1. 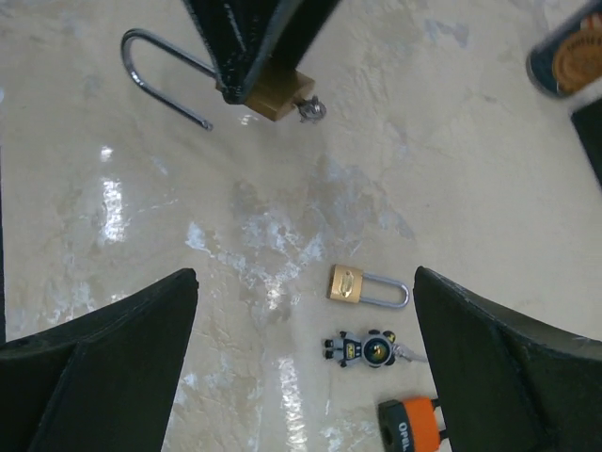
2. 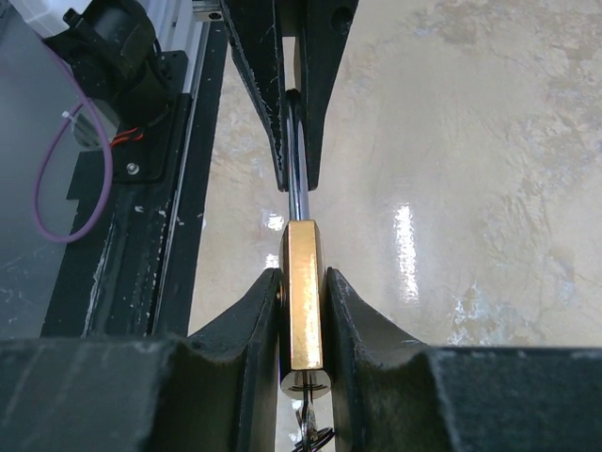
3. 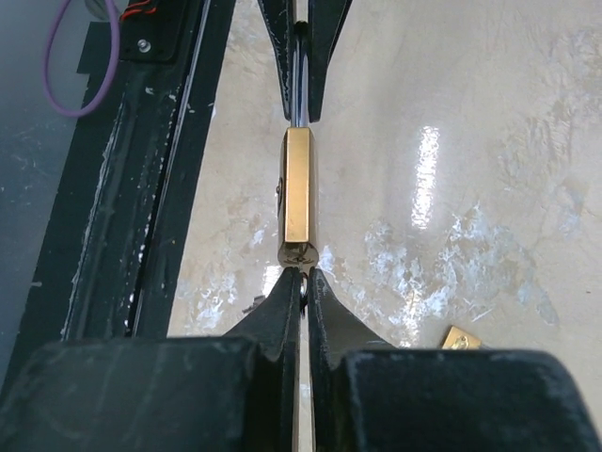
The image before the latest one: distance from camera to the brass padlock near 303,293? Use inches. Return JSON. {"value_in": 4.2}
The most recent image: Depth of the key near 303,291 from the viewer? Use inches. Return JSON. {"value_in": 4.7}
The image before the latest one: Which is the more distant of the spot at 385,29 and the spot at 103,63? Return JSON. {"value": "spot at 385,29"}
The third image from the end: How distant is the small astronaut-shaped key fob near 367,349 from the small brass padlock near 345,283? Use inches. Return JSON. {"value_in": 2.2}
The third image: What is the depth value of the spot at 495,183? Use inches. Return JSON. {"value_in": 13.0}
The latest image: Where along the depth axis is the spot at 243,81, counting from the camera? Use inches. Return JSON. {"value_in": 15.2}
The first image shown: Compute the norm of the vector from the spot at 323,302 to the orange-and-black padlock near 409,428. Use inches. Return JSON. {"value_in": 4.7}
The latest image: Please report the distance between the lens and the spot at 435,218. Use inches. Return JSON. {"value_in": 13.0}
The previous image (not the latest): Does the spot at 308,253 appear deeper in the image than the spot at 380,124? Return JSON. {"value": false}
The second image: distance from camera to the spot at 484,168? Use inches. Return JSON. {"value_in": 14.8}
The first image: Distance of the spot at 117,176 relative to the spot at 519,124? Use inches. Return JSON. {"value_in": 16.2}
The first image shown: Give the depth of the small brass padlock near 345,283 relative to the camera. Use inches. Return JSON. {"value_in": 12.4}
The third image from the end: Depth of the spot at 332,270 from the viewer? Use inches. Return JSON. {"value_in": 12.8}
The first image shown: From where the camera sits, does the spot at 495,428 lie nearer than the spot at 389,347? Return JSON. {"value": true}
